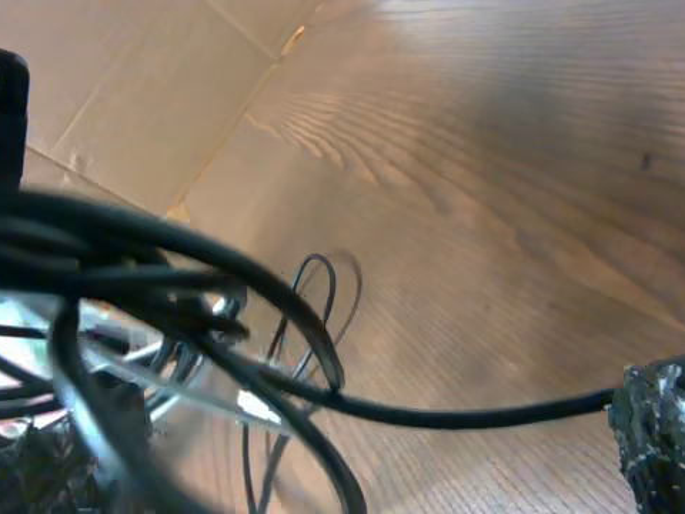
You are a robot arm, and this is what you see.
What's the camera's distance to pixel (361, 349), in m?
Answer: approximately 0.309 metres
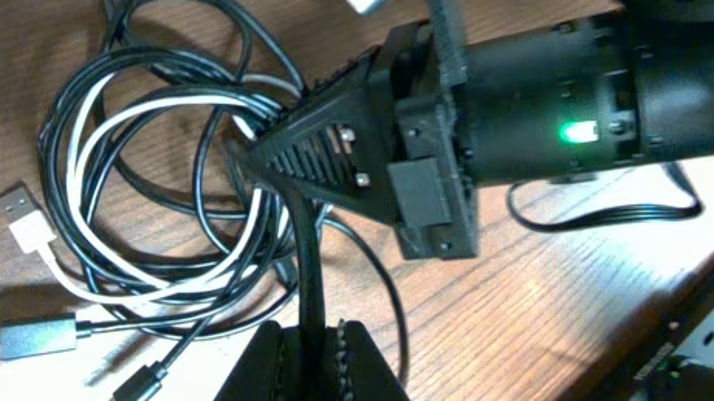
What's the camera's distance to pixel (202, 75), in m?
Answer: approximately 0.228 metres
